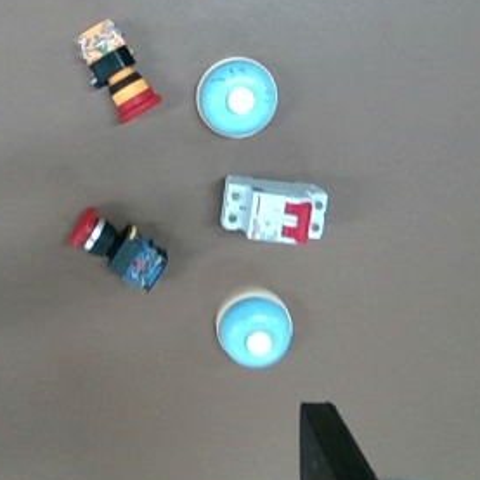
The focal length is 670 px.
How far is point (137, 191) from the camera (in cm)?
56.4
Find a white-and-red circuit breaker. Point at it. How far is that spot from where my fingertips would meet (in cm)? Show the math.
Where the fingertips would meet: at (101, 416), depth ≈ 16.4 cm
White-and-red circuit breaker: at (271, 212), depth ≈ 49.5 cm
Forward = object depth - fingertip depth = 49.5 - 16.4 = 33.1 cm
Right of the fingertips ≈ 10.3 cm
Down from the fingertips ≈ -3.0 cm
Distance = sqrt(forward^2 + right^2 + down^2) = sqrt(33.1^2 + 10.3^2 + (-3.0)^2) = 34.8 cm
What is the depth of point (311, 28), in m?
0.533
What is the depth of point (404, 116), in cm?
54.2
